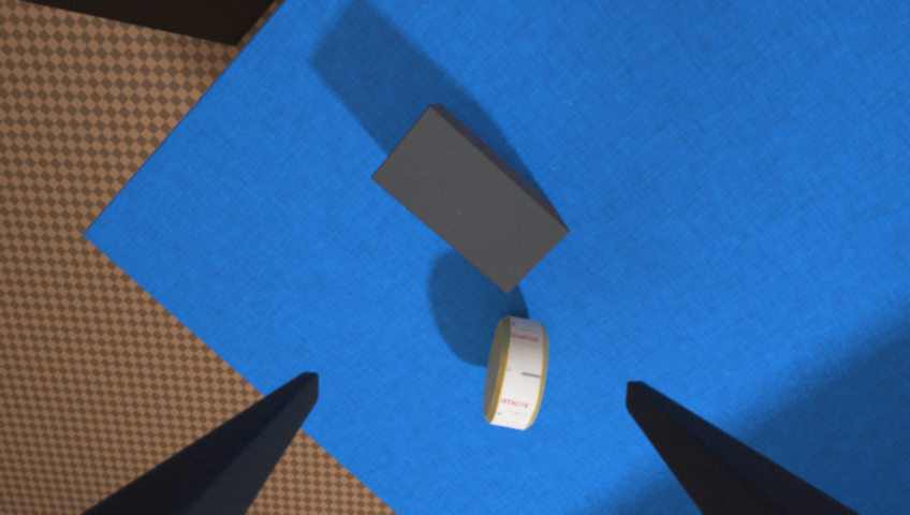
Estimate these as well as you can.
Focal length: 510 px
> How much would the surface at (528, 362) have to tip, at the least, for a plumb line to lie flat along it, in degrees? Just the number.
50
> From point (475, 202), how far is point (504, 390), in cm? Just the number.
13.8
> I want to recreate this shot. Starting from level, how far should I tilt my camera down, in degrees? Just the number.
72
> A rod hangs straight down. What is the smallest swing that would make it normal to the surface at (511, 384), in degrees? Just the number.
16
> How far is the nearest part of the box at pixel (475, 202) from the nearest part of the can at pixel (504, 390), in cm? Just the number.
3.8
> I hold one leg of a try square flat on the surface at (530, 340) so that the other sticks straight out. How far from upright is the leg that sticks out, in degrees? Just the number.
64
